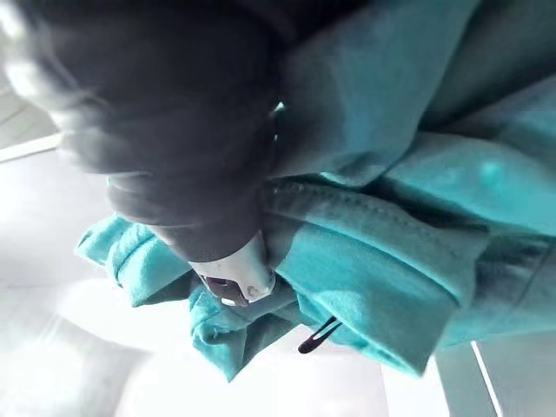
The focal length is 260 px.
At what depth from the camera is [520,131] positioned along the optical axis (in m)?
0.072

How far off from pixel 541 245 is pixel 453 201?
0.145 ft

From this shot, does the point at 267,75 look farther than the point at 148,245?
No

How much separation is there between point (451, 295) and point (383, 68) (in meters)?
0.070

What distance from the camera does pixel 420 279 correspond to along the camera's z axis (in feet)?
0.267

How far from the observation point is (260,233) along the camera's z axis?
0.289ft

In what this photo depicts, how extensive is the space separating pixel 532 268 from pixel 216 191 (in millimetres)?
113

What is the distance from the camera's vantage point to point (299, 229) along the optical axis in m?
0.090

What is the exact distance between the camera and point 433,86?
2.64 inches

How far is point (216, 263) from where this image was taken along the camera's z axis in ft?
0.274

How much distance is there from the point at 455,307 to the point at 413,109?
0.062m

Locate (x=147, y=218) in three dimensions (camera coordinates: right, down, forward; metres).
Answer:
(-0.030, 0.000, 0.064)

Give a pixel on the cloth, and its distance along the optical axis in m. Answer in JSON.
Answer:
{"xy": [382, 226], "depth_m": 0.077}

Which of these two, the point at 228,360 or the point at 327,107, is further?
the point at 228,360

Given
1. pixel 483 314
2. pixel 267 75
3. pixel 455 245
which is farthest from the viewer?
pixel 483 314

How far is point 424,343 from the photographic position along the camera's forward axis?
8.2 cm

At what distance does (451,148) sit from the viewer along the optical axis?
0.237 ft

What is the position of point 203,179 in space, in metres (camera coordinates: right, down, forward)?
(-0.017, -0.010, 0.064)
